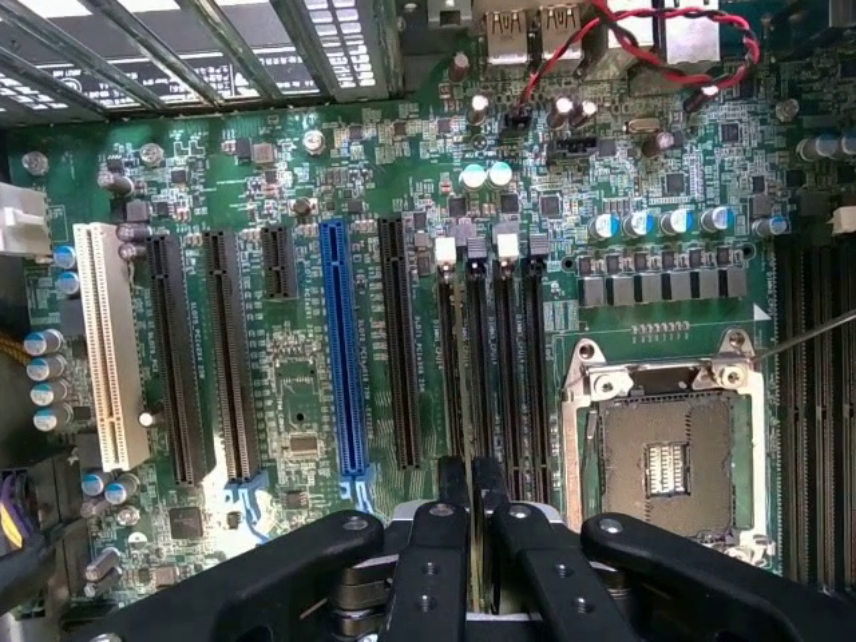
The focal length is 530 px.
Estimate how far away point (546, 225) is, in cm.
19.2
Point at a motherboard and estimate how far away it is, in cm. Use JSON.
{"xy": [313, 301], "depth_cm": 19.4}
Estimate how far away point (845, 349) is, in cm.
19.1
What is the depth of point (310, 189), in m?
0.19
